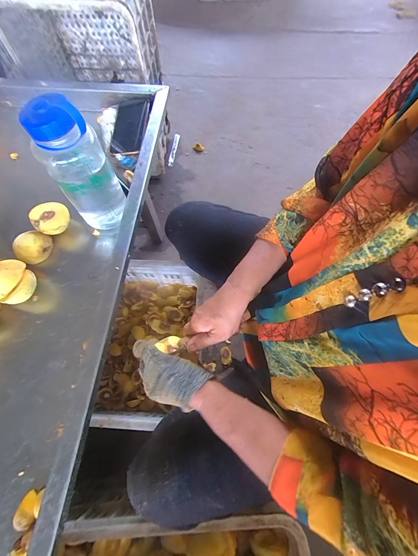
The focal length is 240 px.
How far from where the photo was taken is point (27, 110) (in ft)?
0.981

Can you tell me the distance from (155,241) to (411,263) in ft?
2.813

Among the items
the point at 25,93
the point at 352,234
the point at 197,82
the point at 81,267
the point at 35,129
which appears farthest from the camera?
the point at 197,82

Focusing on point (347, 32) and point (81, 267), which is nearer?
point (81, 267)

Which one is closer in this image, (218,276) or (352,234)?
(352,234)

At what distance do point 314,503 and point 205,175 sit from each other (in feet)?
3.379

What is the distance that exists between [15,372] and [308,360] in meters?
0.440

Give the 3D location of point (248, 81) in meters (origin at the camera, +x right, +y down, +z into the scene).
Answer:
(0.214, -1.078, 1.325)

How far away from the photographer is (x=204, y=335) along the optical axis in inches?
13.27

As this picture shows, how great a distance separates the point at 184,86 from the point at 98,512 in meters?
1.670

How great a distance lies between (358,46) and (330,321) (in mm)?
1973

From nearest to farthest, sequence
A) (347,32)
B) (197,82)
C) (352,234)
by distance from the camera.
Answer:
(352,234)
(197,82)
(347,32)

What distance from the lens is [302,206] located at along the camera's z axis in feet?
1.047

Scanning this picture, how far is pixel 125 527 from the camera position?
40.6cm

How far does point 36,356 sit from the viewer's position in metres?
0.395

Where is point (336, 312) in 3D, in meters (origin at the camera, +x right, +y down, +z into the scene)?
(0.115, 0.031, 0.219)

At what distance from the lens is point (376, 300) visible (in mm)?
188

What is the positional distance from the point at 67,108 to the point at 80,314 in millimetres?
300

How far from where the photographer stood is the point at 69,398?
0.368 meters

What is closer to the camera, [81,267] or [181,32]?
[81,267]

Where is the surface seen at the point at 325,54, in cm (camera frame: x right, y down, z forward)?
(67.4, -129.3, 139.9)

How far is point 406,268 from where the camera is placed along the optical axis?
0.171 metres

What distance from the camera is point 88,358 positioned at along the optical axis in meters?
0.341
